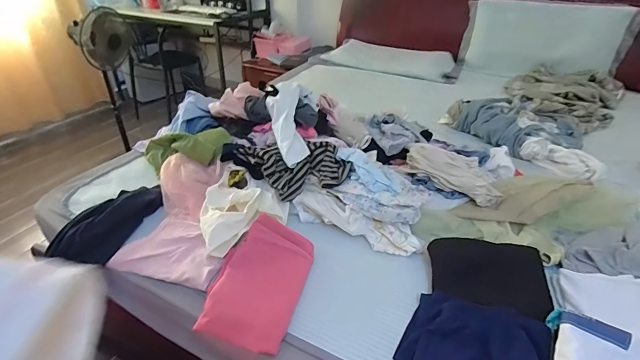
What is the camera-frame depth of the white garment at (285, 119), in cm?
95.0
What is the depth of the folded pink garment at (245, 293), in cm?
66.8
